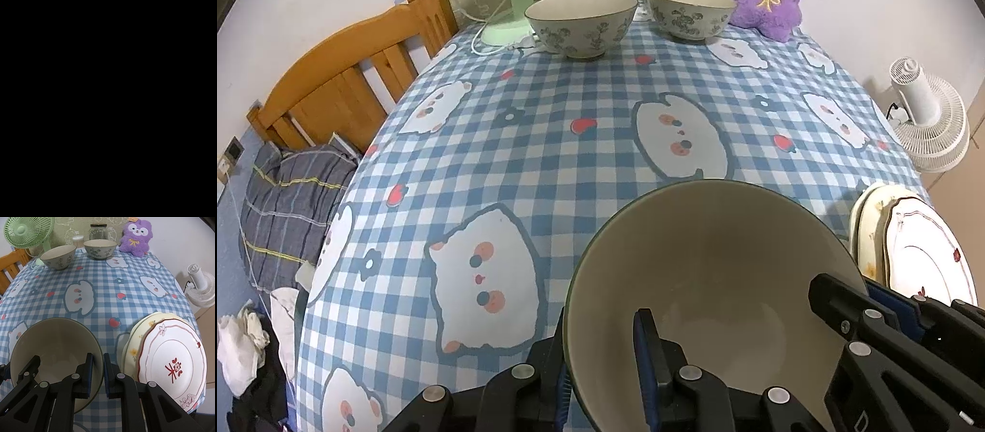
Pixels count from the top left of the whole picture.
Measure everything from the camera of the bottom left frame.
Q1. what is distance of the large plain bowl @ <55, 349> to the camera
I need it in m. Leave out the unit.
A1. 0.141

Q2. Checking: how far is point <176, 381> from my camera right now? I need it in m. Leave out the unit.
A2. 0.134

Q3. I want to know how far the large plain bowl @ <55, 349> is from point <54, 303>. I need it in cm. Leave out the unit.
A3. 13.0

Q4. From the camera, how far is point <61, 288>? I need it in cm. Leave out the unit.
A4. 24.6

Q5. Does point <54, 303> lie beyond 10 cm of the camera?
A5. yep

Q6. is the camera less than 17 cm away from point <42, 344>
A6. yep

